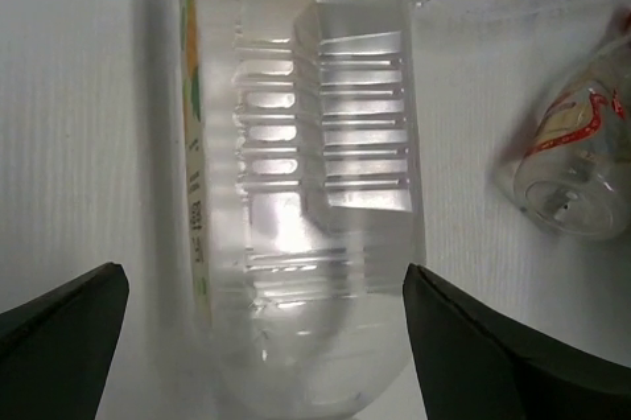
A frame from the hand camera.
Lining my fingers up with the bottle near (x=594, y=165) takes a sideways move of 14.7 centimetres to the right.
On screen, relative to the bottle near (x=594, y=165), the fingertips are lower.
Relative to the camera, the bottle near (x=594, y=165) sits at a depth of 23.5 centimetres.
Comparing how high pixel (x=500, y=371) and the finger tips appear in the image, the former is lower.
